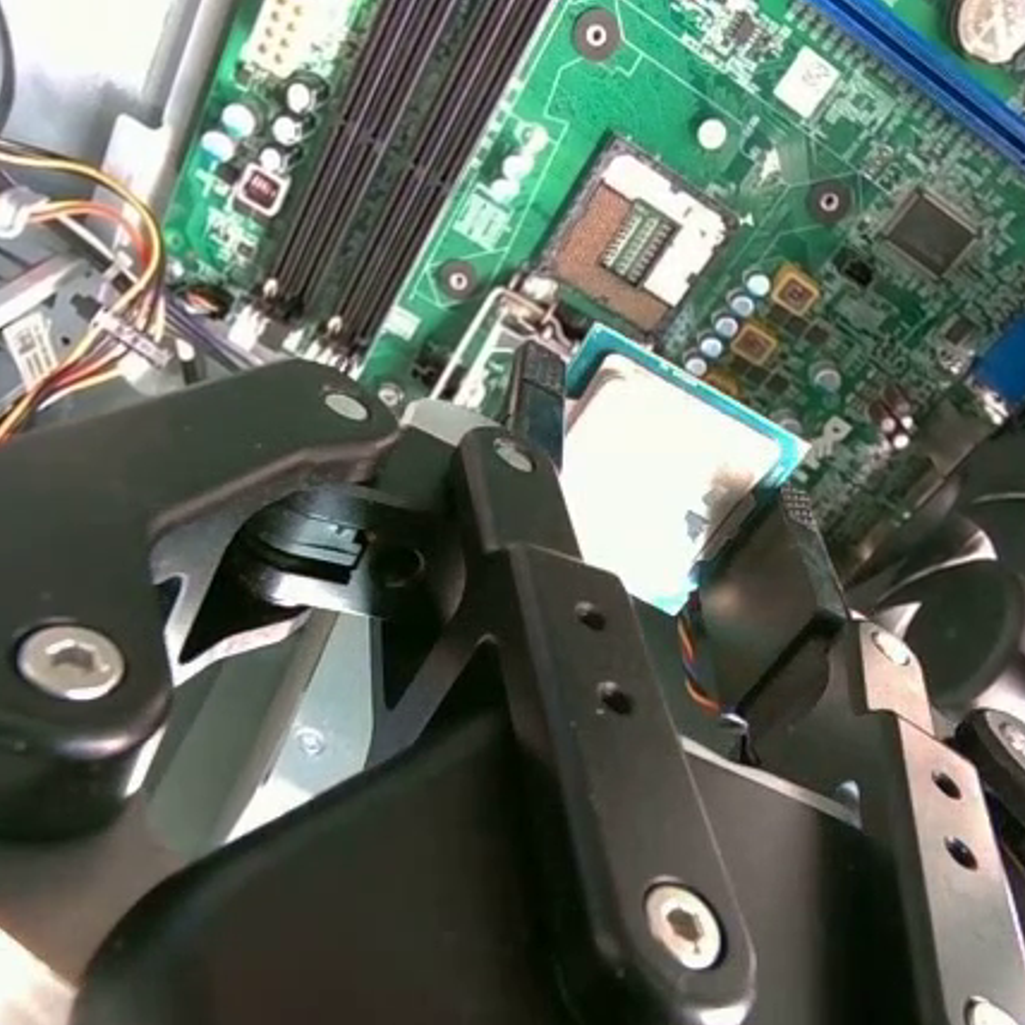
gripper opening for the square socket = 4.0cm.
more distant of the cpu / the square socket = The square socket.
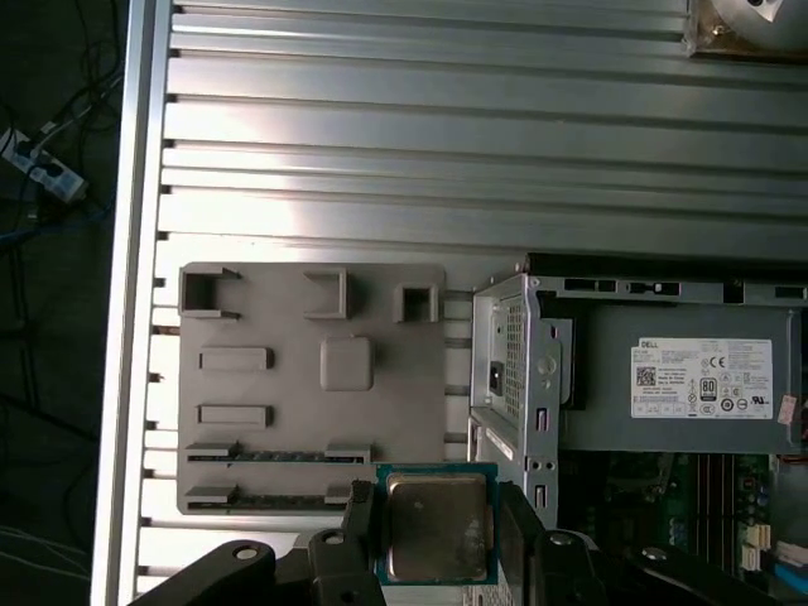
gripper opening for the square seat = 2.8cm.
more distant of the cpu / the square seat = The square seat.
